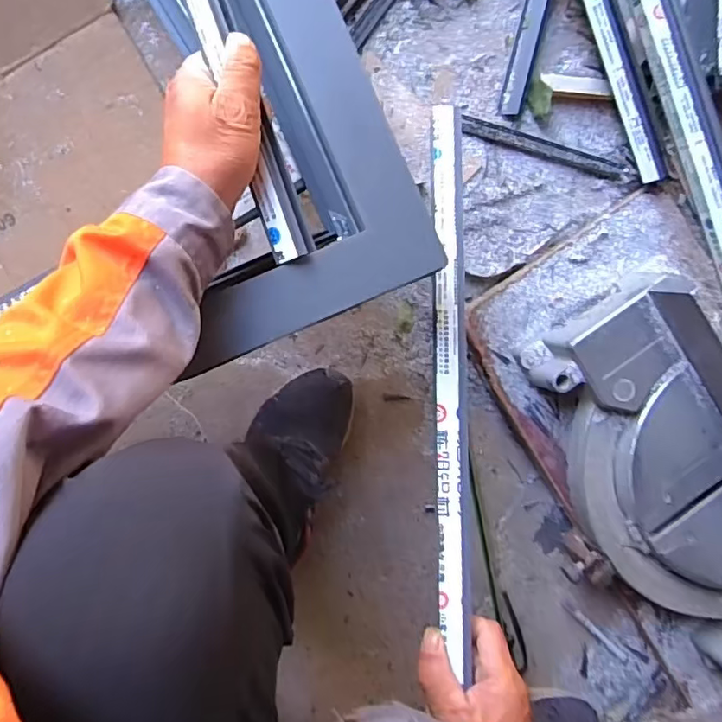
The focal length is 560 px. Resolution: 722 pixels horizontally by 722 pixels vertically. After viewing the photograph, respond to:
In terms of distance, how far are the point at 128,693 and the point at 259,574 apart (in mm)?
68

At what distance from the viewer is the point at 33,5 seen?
55.7 centimetres

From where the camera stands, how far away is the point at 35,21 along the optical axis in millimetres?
562

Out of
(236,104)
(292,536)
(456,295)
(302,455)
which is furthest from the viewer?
(302,455)

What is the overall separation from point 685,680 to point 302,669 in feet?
1.685

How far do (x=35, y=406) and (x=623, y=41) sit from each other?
2.325 feet

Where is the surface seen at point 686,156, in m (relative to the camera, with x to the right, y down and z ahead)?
(0.356, -0.227, 0.607)

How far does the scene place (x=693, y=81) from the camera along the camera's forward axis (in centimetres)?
59.1

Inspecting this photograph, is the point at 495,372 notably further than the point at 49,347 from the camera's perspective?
Yes

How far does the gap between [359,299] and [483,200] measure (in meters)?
0.355

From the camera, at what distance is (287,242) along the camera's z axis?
393mm

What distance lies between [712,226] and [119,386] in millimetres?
637

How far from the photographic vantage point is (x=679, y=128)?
1.970 ft

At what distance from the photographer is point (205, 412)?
685 mm

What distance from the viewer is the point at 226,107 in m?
0.352

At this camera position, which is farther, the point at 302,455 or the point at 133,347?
the point at 302,455

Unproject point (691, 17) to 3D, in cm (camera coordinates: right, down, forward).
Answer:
(38.9, -40.7, 63.5)

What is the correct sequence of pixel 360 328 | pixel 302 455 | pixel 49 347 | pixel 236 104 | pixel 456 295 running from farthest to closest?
pixel 360 328 → pixel 302 455 → pixel 456 295 → pixel 236 104 → pixel 49 347

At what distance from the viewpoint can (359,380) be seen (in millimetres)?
706

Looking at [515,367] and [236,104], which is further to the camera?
[515,367]

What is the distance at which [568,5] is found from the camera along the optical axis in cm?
66.3

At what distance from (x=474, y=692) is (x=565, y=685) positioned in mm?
437

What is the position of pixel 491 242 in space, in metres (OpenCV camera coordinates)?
(0.165, -0.154, 0.705)
